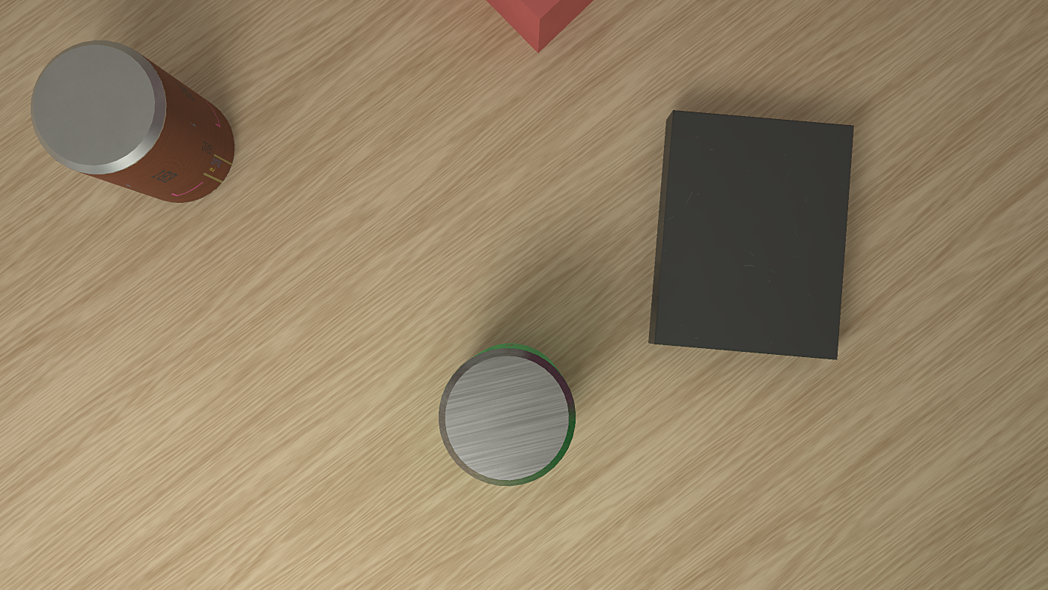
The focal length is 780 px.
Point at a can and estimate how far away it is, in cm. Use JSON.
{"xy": [130, 123], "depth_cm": 42.2}
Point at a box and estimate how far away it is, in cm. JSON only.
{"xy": [751, 234], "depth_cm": 50.3}
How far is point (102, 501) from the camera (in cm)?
52.4
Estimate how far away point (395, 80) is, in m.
0.53
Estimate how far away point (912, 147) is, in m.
0.53
